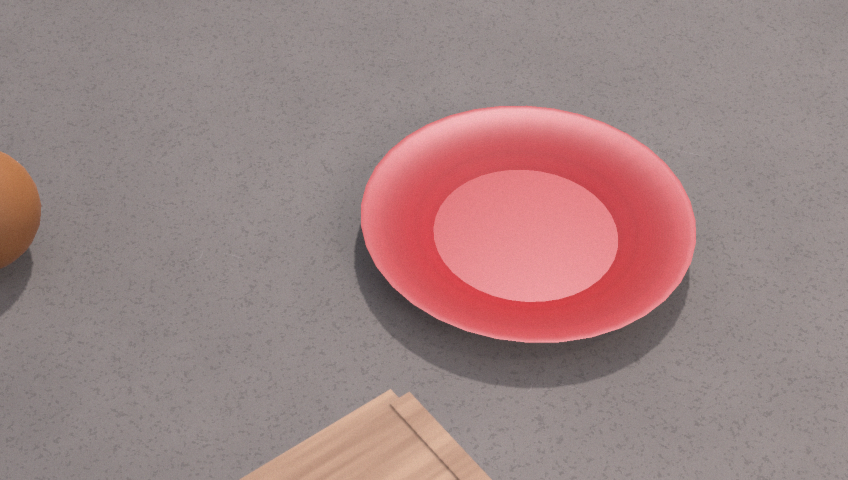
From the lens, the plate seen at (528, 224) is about 0.580 metres away.
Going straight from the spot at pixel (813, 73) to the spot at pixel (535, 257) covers 0.215 metres.
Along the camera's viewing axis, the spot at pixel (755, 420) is 0.508 metres out.
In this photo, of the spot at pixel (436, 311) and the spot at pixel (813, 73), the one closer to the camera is the spot at pixel (436, 311).
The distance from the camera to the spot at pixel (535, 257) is 0.565 metres.
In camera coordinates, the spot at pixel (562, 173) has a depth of 0.603 metres.
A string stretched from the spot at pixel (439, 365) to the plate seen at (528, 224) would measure 0.092 metres.
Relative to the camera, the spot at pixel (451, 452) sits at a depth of 0.272 metres.
